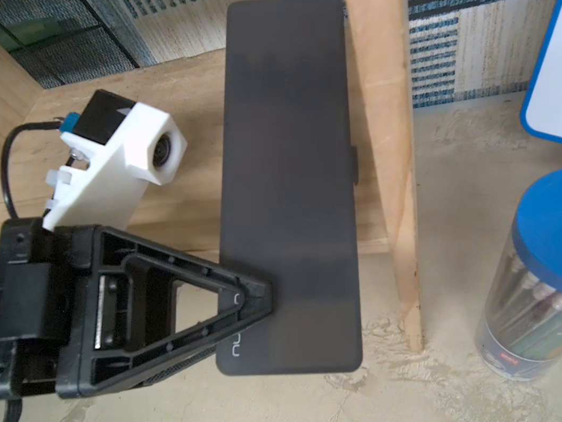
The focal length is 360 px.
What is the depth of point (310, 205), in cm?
18.8
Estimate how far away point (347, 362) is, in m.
0.172
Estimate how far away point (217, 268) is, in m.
0.172
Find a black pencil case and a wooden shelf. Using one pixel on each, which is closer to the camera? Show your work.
Black pencil case: at (288, 184), depth ≈ 19.2 cm
Wooden shelf: at (383, 101), depth ≈ 12.0 cm
Depths: 12.0 < 19.2
Closer to the camera: wooden shelf
